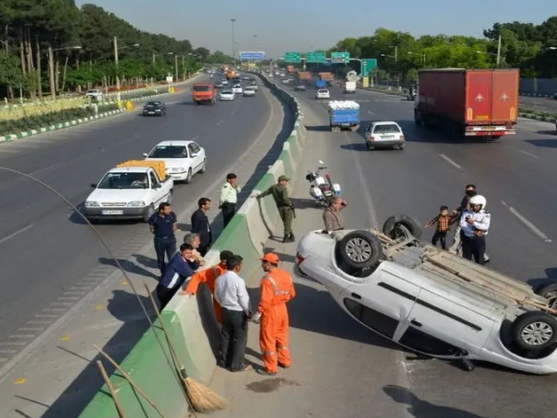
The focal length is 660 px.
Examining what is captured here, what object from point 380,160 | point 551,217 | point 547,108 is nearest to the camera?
point 551,217

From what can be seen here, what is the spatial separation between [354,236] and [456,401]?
7.69ft

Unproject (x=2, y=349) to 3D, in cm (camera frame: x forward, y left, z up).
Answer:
(896, 367, -186)

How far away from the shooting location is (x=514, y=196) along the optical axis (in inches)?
729

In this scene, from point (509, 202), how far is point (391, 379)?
11.4 m

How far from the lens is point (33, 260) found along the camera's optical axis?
13.1 meters

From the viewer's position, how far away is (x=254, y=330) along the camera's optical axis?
30.1 ft

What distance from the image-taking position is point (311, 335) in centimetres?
904

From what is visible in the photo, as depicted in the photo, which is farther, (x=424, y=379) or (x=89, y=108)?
(x=89, y=108)

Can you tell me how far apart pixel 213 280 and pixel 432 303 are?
2670 mm

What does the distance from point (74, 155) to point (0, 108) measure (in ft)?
79.3

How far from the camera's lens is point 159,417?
19.6 ft

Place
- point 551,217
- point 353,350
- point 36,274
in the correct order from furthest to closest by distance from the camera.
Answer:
point 551,217
point 36,274
point 353,350

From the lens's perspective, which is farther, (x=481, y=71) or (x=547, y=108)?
(x=547, y=108)

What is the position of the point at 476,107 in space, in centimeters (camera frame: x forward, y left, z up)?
(3030, -915, 467)

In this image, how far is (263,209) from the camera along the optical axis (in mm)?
14511

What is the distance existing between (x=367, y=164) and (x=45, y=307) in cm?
1682

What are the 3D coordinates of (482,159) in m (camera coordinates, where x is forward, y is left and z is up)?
(26.29, -8.15, 1.99)

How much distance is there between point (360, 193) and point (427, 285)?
11577mm

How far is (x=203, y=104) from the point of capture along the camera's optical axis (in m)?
66.9

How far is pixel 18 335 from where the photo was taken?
9362 mm

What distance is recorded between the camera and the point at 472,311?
750 cm

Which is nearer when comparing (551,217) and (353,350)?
(353,350)
